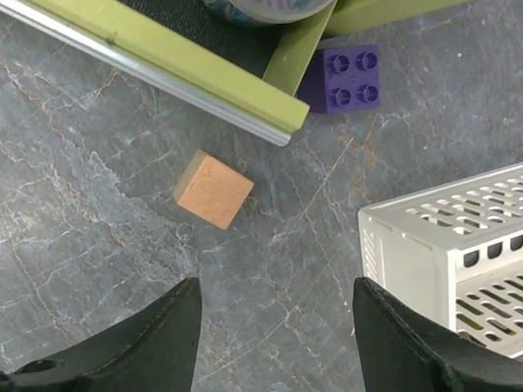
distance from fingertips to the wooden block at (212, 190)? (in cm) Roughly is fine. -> 9 cm.
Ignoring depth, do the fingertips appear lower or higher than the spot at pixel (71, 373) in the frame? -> Higher.
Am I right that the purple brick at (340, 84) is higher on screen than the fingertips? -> Yes.
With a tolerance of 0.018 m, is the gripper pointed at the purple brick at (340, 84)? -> No.
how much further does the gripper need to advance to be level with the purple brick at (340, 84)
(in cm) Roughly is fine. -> 12 cm.
